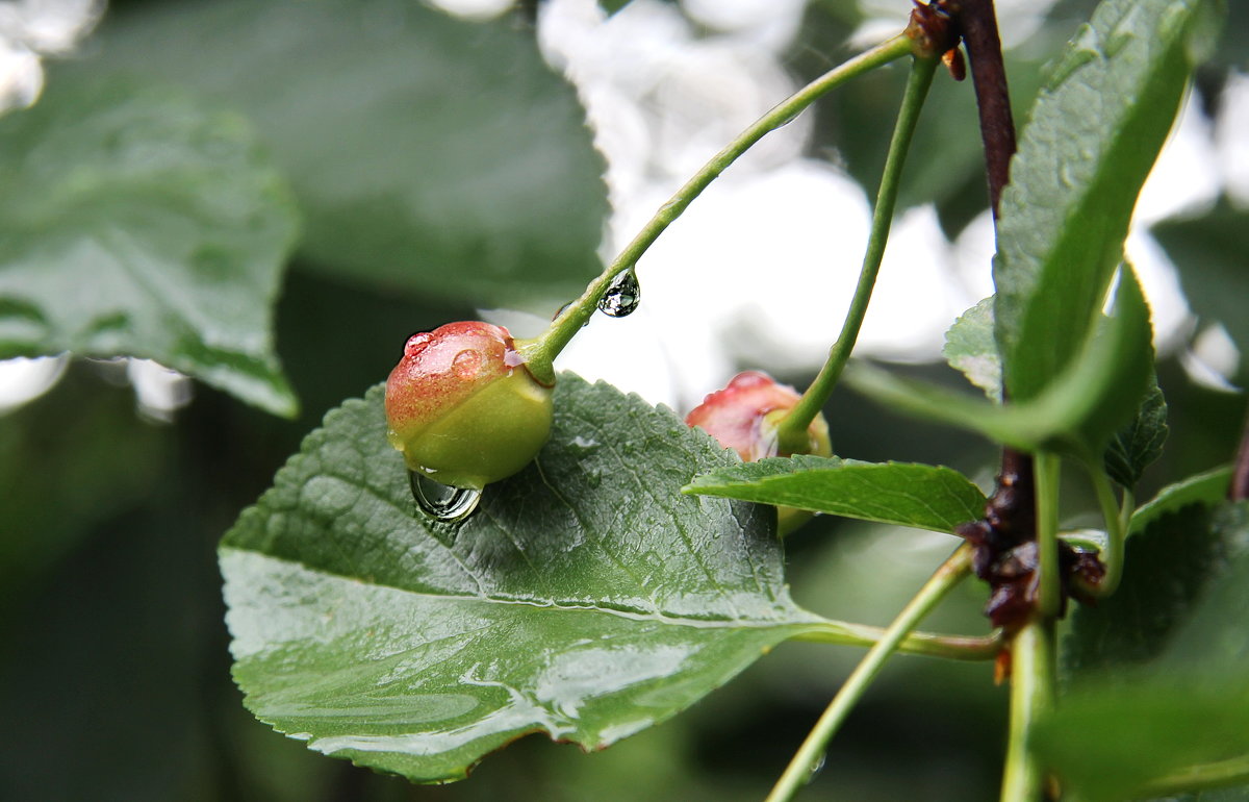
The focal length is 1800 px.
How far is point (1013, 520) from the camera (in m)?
0.116
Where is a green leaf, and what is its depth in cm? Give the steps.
Pixel: (500, 589)
Endpoints: (230, 624), (780, 558)
Span in the image = sqrt((780 - 230)**2 + (624 - 558)**2) = 554 px
Actual span ~ 3.9 cm
Distance from the camera = focal length * actual span / span in the image = 1800 * 3.9 / 554 = 12.7 cm
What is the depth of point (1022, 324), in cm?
10.2
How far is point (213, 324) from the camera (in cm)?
15.2
